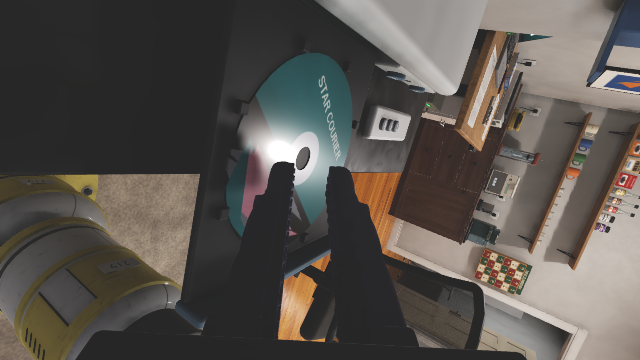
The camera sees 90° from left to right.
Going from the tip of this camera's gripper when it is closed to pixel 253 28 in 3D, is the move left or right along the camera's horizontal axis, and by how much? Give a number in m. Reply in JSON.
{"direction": "left", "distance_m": 0.022}

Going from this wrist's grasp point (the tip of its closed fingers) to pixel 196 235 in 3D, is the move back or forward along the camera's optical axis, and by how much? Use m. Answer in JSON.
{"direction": "back", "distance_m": 0.025}

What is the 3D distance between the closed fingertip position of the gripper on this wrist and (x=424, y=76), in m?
0.139

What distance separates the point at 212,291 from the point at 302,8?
14.6cm

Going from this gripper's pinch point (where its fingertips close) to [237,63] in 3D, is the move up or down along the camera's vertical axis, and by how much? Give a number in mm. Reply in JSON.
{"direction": "up", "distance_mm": 46}

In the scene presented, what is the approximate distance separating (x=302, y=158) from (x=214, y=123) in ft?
0.240

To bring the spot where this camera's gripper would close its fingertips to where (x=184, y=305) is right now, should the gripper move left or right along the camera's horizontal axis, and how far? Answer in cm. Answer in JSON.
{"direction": "left", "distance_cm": 5.9}

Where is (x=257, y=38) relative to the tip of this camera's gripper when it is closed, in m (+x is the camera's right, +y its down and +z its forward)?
(-0.021, -0.059, -0.033)

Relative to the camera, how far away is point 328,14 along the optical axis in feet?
0.597

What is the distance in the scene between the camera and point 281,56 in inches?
5.93

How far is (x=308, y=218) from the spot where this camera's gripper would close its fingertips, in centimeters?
6.4

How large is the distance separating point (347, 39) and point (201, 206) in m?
0.130

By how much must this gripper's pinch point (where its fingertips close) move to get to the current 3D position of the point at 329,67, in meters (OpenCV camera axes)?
(0.010, -0.064, 0.017)

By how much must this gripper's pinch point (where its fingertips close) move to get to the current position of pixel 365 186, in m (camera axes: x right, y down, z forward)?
(0.382, 0.055, 2.498)

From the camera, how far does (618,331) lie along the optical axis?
9.804 ft

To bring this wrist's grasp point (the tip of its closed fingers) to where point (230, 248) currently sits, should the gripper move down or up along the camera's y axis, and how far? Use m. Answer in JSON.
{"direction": "down", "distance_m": 0.036}

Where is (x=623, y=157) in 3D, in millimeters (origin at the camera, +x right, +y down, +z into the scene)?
(2623, -194, 2781)

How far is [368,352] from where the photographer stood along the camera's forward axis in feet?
0.194

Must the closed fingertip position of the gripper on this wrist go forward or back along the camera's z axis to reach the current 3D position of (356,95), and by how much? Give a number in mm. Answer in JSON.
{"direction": "forward", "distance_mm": 61}

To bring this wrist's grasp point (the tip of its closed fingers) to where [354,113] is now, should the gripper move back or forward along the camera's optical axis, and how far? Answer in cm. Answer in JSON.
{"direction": "forward", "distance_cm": 6.8}
